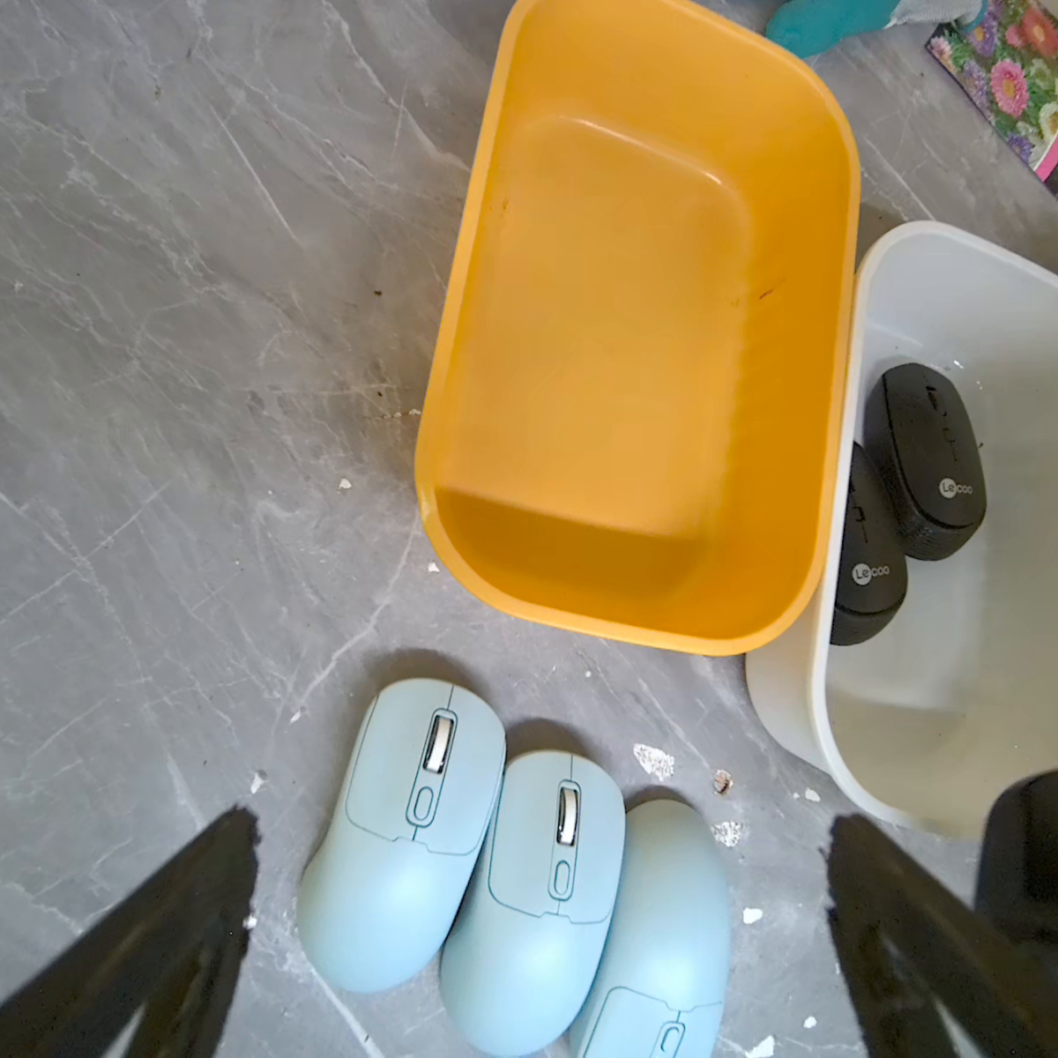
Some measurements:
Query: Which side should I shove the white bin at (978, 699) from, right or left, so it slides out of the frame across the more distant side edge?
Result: right
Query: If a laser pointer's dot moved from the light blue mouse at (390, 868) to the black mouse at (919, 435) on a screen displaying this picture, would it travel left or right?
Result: right
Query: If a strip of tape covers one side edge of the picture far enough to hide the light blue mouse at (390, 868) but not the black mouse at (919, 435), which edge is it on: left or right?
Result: left
